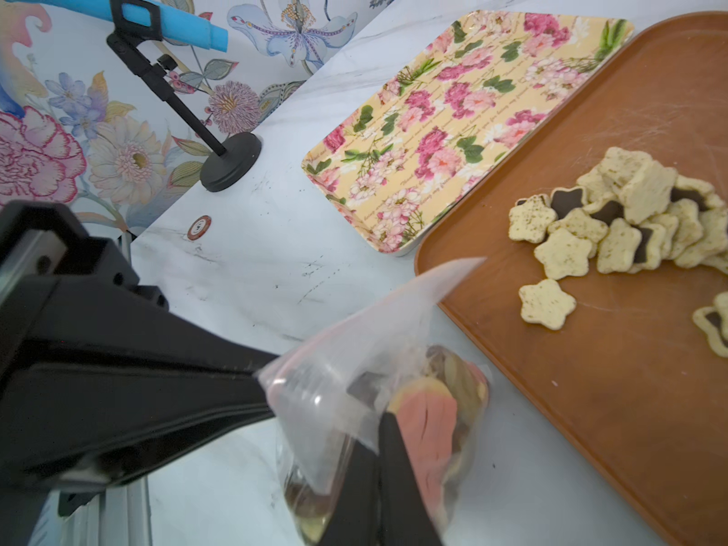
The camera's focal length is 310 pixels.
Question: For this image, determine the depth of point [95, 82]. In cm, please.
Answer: Approximately 45.6 cm

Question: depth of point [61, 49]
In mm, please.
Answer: Approximately 423 mm

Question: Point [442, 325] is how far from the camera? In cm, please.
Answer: Approximately 21.5 cm

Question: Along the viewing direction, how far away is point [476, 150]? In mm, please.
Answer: Approximately 275 mm

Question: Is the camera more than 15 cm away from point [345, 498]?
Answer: No

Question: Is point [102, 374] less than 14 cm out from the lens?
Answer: Yes

